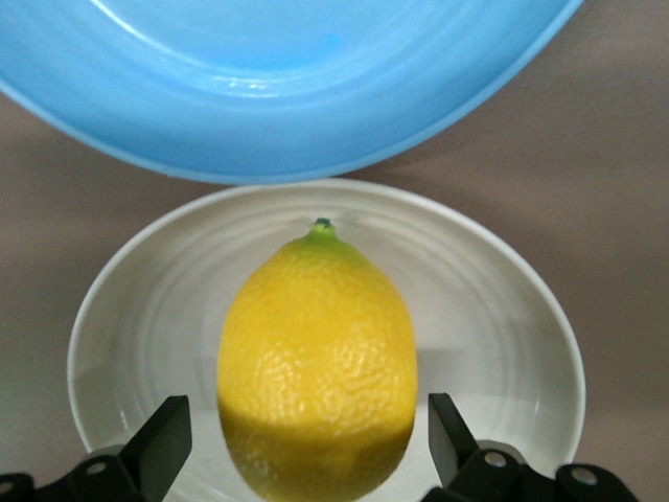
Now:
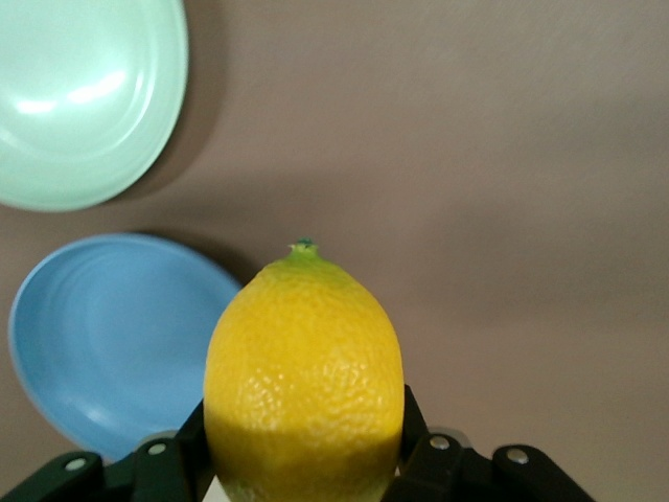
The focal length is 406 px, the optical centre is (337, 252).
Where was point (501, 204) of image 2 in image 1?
out of view
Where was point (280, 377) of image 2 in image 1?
moved
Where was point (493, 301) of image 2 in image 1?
out of view
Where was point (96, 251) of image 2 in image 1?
out of view
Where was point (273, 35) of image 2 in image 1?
out of view
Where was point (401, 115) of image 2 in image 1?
out of view
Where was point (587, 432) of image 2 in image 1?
out of view
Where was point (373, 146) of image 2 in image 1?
out of view
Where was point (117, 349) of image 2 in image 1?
out of view
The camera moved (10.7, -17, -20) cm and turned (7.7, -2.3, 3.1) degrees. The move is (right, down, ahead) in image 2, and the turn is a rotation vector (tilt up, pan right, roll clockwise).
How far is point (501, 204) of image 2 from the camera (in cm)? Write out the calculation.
Same point in image 1: out of view, so can't triangulate
Depth ≈ 25.8 cm
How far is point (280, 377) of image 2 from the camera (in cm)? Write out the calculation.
Same point in image 1: it moved, so can't triangulate
Depth ≈ 10.9 cm
